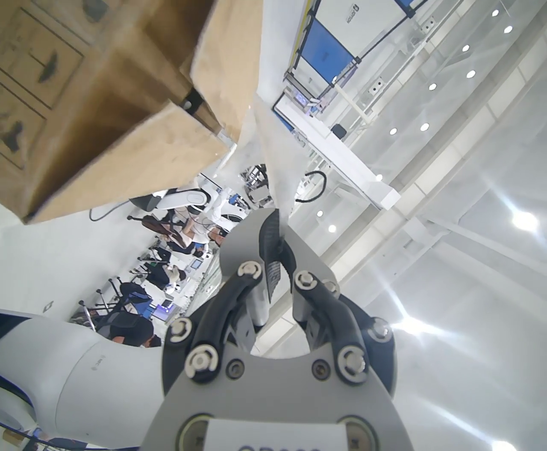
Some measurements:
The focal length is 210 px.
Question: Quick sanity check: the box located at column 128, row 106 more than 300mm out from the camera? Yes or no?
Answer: No.

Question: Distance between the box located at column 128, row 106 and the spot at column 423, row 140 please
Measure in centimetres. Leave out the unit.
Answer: 640.1

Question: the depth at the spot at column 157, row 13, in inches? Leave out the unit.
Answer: 4.0

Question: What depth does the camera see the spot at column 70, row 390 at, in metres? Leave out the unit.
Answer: 0.372

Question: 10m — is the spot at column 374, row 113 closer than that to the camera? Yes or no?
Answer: Yes.

